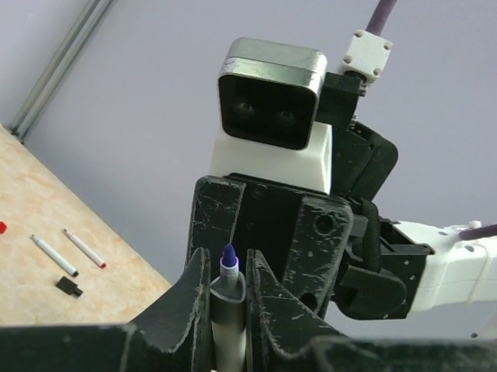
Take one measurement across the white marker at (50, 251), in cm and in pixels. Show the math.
Physical size ≈ 8.6 cm
Edge pixels: (31, 235), (77, 275)
Apparent size = √((77 - 31)² + (275 - 235)²) = 61 px
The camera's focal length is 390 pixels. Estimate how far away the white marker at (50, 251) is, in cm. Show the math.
Depth = focal length × physical size / apparent size = 390 × 8.6 / 61 = 55.0 cm
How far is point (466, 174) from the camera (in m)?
0.64
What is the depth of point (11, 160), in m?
0.67
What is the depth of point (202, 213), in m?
0.17
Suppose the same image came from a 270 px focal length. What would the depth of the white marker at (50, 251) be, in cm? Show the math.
Depth = focal length × physical size / apparent size = 270 × 8.6 / 61 = 38.1 cm
